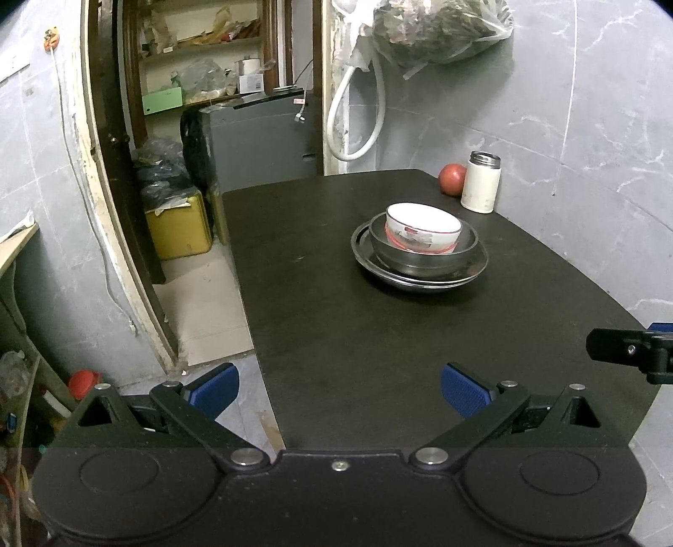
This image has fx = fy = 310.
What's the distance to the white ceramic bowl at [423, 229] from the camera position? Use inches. The depth is 12 inches.
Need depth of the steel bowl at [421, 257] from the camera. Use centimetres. About 31 centimetres from the camera.
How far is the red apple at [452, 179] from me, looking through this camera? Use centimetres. Around 57 centimetres.
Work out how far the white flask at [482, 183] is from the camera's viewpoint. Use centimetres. About 51 centimetres from the camera.
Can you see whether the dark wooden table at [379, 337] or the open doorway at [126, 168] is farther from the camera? The more distant is the open doorway.
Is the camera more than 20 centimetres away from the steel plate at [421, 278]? Yes.
